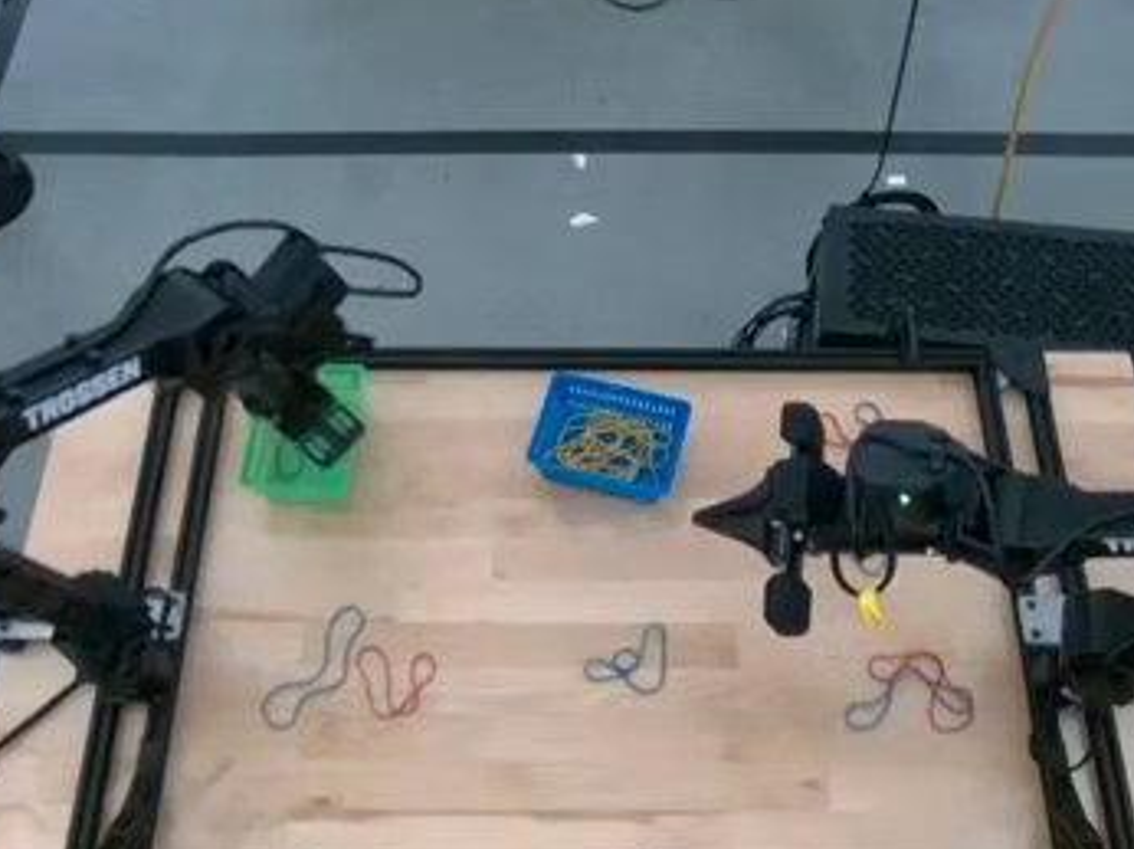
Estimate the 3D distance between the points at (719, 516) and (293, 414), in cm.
39.9
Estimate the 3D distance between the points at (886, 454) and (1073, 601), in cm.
30.8
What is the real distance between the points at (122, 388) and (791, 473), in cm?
49.4
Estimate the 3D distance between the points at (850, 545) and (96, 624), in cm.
63.4
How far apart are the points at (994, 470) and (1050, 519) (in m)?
0.058
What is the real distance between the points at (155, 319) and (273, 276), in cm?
11.0
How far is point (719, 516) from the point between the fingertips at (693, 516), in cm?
2.8
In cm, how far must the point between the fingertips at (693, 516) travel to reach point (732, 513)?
3.5
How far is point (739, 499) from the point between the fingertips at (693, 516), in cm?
4.5
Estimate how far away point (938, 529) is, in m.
0.794
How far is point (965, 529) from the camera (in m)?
0.764
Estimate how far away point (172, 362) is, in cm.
76.9
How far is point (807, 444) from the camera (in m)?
0.853
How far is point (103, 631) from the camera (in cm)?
89.6
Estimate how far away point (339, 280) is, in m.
0.868
